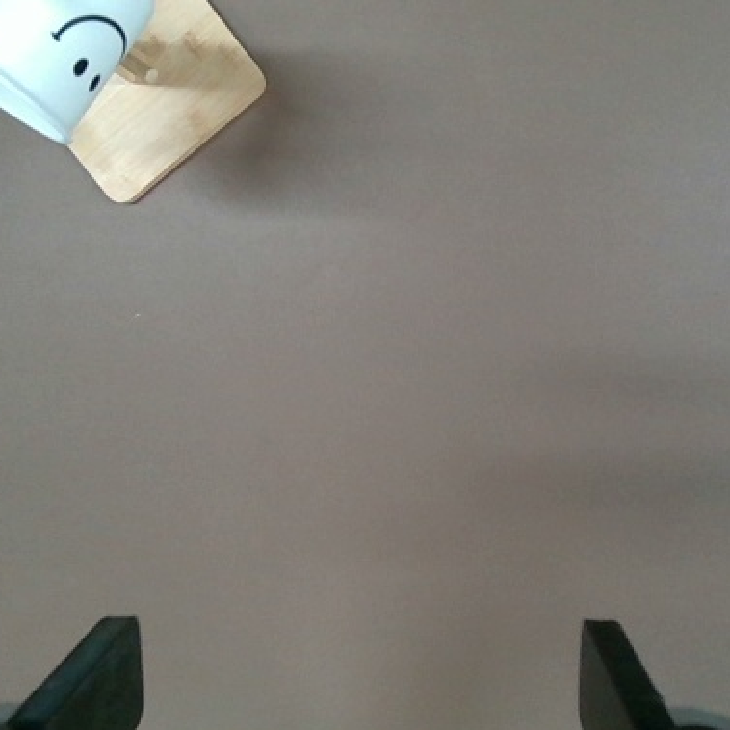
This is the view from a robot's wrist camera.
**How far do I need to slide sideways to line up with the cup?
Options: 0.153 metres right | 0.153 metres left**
0.153 metres left

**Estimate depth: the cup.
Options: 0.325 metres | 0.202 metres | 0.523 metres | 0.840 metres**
0.325 metres

